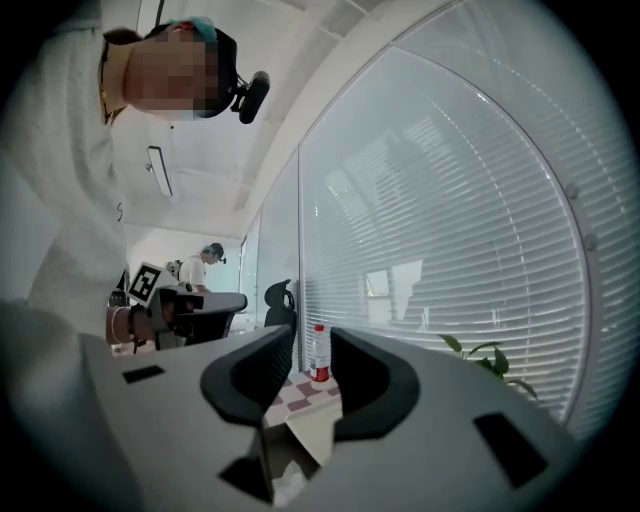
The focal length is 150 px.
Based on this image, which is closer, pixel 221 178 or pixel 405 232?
pixel 405 232

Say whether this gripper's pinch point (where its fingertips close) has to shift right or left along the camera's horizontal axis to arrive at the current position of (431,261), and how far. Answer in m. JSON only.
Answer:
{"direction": "right", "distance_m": 0.336}

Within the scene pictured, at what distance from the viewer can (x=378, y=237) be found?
0.513 m

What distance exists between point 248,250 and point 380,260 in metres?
2.612

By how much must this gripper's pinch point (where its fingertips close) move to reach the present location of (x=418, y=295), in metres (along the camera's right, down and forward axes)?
(0.311, 0.065, 0.265)

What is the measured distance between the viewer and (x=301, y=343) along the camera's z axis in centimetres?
80.7

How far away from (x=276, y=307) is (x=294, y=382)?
484 mm

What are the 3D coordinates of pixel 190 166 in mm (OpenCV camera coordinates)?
(-2360, -1704, 2201)

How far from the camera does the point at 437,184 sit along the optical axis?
342 millimetres

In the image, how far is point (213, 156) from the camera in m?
2.171

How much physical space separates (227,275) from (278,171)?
2926 mm

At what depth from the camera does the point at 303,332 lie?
2.679 ft

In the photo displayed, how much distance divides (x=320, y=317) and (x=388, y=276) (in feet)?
1.395

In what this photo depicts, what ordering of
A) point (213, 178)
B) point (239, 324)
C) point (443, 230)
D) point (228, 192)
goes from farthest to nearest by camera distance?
1. point (228, 192)
2. point (213, 178)
3. point (239, 324)
4. point (443, 230)

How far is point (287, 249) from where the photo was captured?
1140 millimetres

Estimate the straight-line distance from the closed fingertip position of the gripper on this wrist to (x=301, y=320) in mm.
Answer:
813

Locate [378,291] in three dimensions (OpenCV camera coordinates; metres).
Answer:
(0.229, 0.129, 0.488)

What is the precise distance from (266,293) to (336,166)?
0.914 metres

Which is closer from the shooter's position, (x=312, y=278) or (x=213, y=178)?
(x=312, y=278)

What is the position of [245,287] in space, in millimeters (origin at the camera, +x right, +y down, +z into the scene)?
(-1194, 597, 2541)

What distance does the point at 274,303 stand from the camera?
900 mm

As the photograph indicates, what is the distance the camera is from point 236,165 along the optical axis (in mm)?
2493

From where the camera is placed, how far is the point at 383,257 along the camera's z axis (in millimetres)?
488

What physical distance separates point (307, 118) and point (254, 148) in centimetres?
155.0

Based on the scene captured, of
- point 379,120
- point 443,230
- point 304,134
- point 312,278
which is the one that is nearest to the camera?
point 443,230

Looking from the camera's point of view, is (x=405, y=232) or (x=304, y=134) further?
(x=304, y=134)

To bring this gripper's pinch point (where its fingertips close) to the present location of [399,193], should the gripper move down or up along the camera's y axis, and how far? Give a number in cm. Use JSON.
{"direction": "up", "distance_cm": 25.9}
